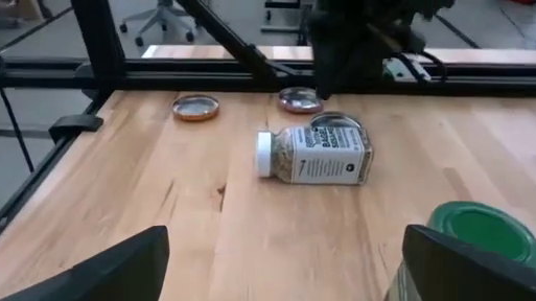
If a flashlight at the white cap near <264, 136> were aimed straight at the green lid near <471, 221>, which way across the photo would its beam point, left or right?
Right
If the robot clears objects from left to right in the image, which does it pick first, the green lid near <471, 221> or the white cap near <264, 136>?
The white cap
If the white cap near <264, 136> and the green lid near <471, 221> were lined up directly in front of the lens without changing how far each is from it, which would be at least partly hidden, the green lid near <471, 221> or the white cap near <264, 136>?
The white cap
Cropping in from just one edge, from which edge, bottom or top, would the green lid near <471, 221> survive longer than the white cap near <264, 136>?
Top
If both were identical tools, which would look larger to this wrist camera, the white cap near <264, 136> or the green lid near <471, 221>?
The green lid
